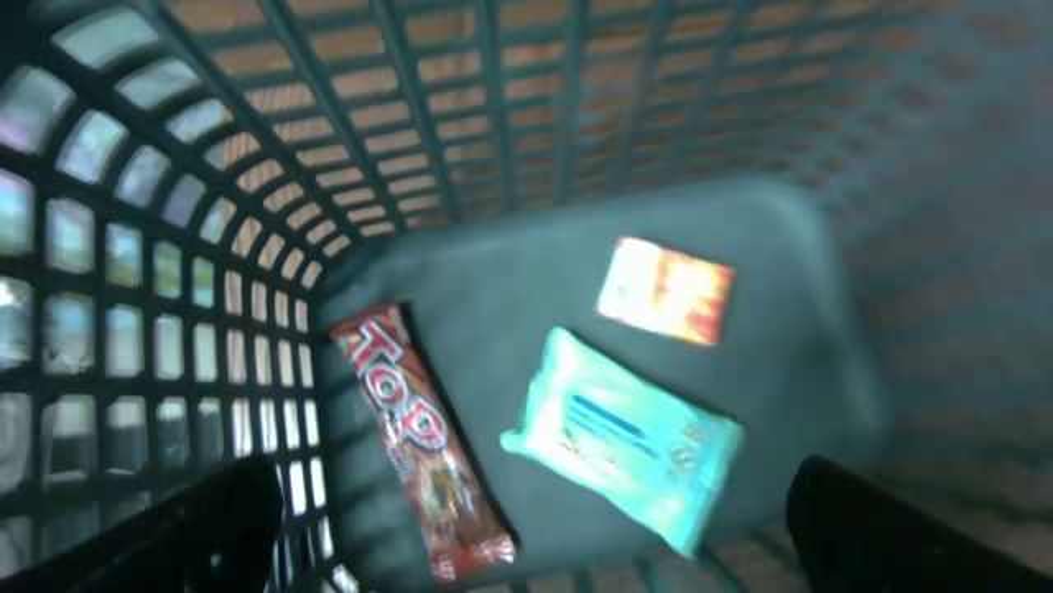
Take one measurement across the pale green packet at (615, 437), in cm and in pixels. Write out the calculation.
Real span ≈ 13.0 cm
Endpoints: (530, 391), (718, 493)
Span in pixels = √((718 − 530)² + (493 − 391)²) = 214 px
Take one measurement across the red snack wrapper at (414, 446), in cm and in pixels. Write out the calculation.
Real span ≈ 4.1 cm
Endpoints: (390, 457), (452, 430)
Span in pixels = √((452 − 390)² + (457 − 430)²) = 68 px
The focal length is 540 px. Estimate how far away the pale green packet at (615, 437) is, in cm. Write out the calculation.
Distance = focal length × real span ÷ span in pixels = 540 × 13.0 ÷ 214 = 32.8 cm
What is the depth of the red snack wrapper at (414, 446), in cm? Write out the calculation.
Distance = focal length × real span ÷ span in pixels = 540 × 4.1 ÷ 68 = 32.6 cm
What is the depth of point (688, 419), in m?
0.330
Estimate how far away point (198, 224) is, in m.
0.244
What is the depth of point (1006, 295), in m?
0.255
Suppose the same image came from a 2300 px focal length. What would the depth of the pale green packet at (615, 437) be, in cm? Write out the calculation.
Distance = focal length × real span ÷ span in pixels = 2300 × 13.0 ÷ 214 = 139.7 cm
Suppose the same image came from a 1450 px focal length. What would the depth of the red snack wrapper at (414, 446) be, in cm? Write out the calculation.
Distance = focal length × real span ÷ span in pixels = 1450 × 4.1 ÷ 68 = 87.4 cm
